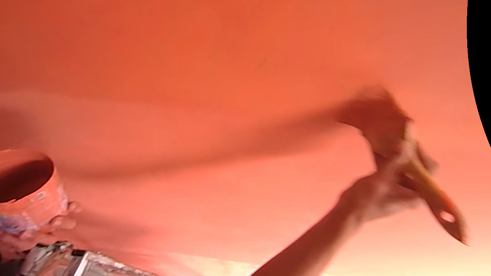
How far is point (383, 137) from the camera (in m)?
0.268
